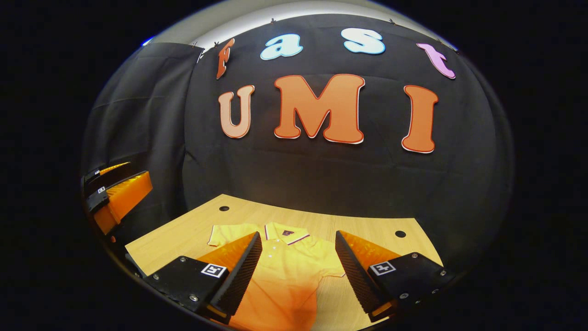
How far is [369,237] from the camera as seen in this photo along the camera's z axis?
458 millimetres

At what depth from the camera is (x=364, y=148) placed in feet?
1.71

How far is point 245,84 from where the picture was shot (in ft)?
1.98

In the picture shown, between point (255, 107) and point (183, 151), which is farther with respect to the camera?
point (183, 151)

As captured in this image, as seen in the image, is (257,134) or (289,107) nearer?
(289,107)

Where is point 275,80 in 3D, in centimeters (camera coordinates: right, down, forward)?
(-9.1, -46.3, 55.1)

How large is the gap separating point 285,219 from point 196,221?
0.40 m

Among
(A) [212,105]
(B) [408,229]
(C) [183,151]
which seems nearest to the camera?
(B) [408,229]

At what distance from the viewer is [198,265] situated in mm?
64

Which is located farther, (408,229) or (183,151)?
(183,151)

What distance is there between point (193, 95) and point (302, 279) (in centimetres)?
117.7

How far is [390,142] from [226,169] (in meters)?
0.84

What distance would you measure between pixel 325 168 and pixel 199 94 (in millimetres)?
904

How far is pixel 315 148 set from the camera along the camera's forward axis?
0.59 meters

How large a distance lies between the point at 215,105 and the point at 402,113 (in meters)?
0.93

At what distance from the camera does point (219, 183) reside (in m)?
0.83

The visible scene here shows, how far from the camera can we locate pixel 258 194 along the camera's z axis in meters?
0.76

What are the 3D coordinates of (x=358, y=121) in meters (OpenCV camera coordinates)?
(0.241, -0.210, 0.496)

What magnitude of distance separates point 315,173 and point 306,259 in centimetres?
39.2

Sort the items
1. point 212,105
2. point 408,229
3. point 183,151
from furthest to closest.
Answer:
point 183,151 > point 212,105 > point 408,229

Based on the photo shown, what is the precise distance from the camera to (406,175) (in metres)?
0.49

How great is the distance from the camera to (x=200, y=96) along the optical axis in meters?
0.67

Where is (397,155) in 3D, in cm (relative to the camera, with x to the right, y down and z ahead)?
(40.7, -6.6, 48.3)
